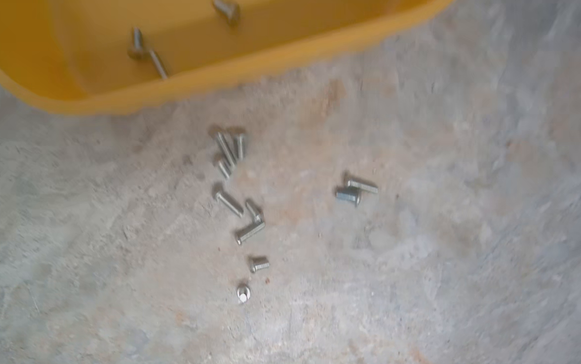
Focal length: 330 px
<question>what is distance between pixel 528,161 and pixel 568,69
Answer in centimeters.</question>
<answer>Around 5.3 centimeters</answer>
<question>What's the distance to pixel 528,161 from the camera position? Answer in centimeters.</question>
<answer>Around 23.4 centimeters</answer>
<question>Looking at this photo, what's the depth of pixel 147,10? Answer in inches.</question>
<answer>Around 8.1 inches</answer>
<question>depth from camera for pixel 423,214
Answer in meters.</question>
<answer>Around 0.228 meters</answer>
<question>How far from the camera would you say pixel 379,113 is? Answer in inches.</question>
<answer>Around 8.8 inches</answer>
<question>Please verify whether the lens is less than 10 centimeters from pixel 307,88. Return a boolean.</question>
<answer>False</answer>
